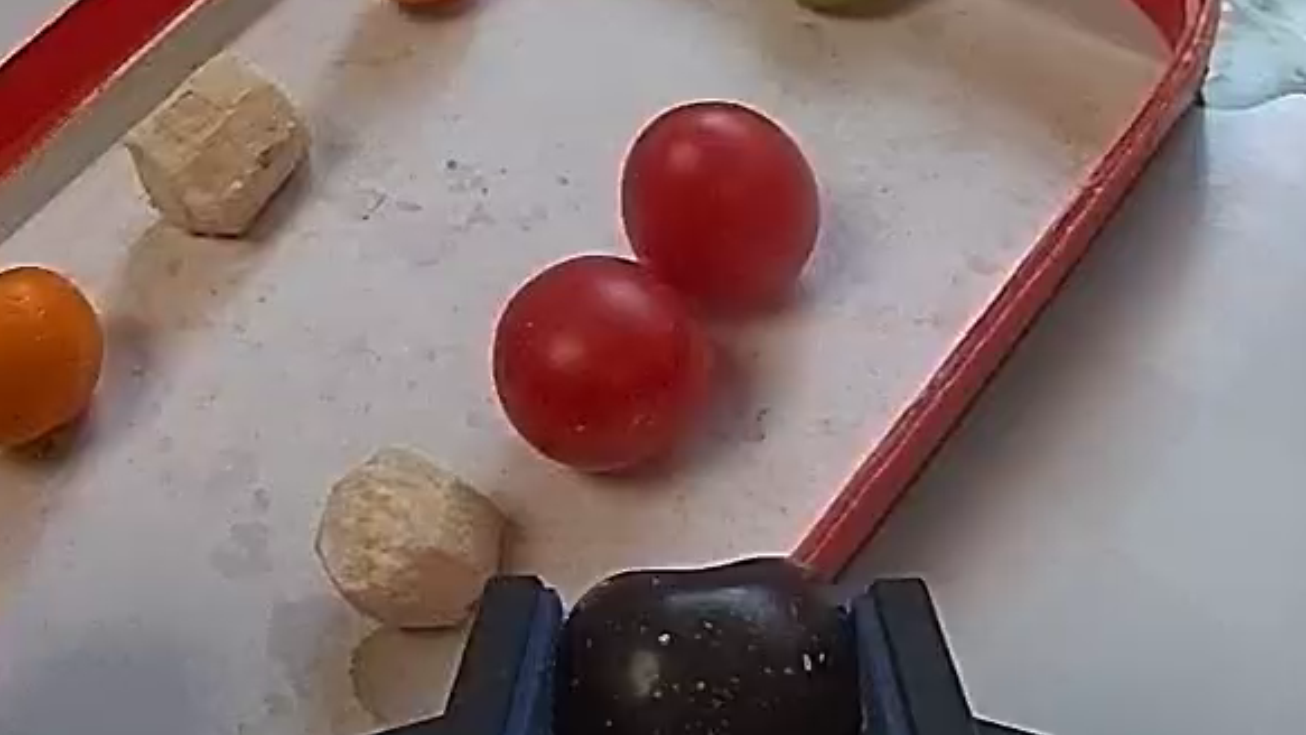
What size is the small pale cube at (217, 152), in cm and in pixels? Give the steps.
Real span: about 3.3 cm
Edge pixels: (158, 212), (280, 90)
Span in pixels = sqrt((280 - 158)^2 + (212 - 90)^2) = 173 px
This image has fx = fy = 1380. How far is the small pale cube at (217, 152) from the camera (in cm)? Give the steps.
Distance from the camera = focal length * real span / span in pixels = 1380 * 3.3 / 173 = 26.3 cm
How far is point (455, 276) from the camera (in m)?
0.242
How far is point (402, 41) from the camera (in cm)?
28.8
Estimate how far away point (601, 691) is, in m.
0.111
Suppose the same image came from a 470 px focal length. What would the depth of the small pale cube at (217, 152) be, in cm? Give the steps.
Distance from the camera = focal length * real span / span in pixels = 470 * 3.3 / 173 = 9.0 cm
